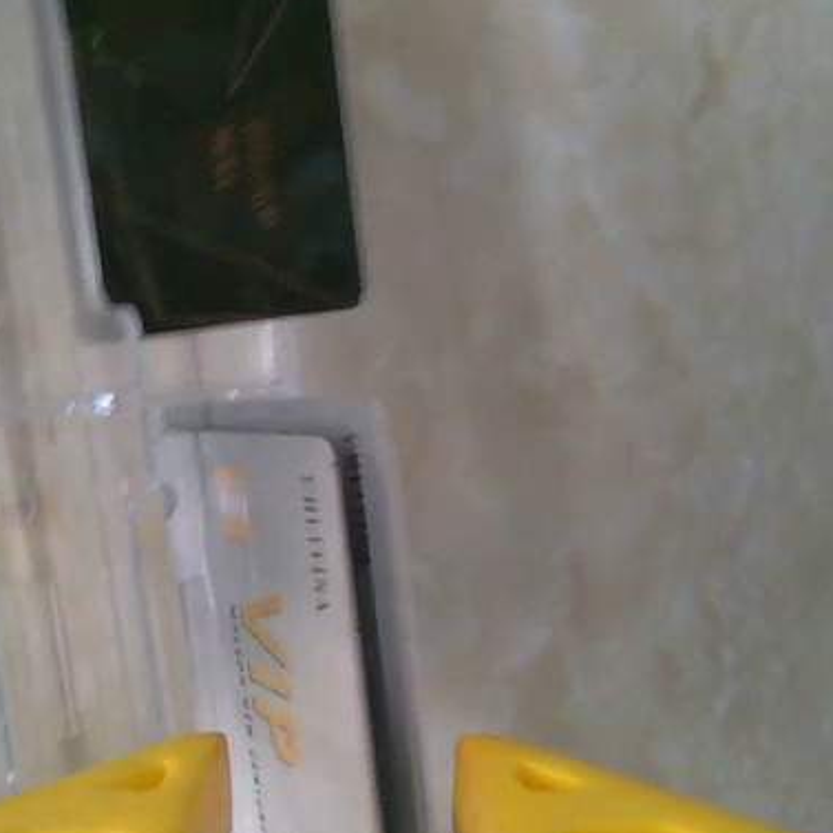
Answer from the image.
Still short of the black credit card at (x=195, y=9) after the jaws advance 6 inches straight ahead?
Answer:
No.
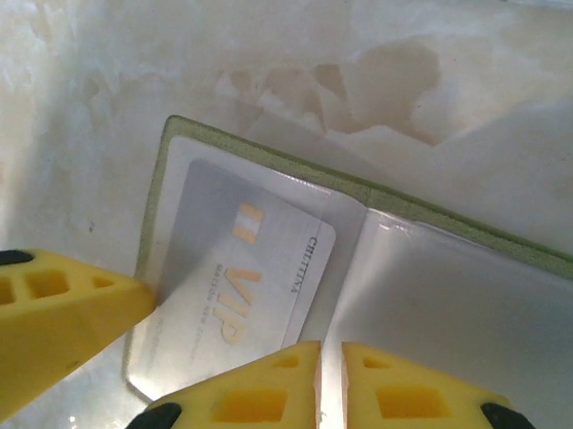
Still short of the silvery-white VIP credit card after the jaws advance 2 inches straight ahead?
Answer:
No.
